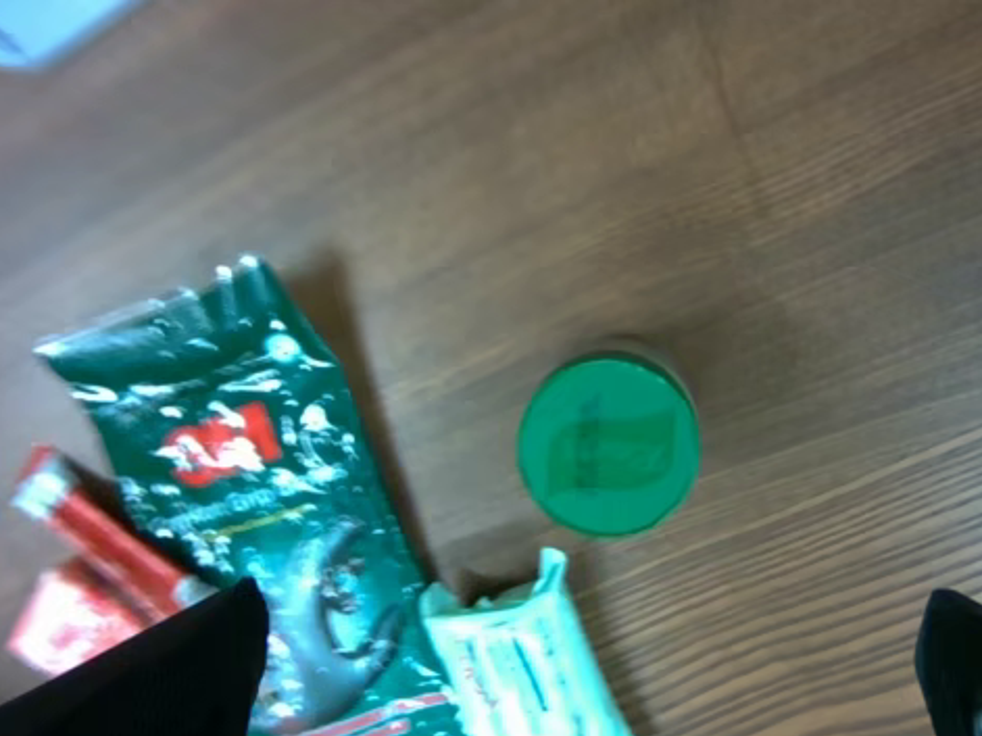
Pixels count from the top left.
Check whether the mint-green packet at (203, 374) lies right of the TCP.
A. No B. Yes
A.
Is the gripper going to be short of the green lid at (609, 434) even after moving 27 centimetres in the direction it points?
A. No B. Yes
A.
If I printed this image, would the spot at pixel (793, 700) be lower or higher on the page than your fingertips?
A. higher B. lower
B.
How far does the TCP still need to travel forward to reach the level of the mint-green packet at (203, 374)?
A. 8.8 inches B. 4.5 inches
A.
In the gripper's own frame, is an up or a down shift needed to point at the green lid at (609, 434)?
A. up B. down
B.
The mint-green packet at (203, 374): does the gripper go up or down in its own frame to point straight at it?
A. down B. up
A.
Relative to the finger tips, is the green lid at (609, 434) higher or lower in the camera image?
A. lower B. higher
B.
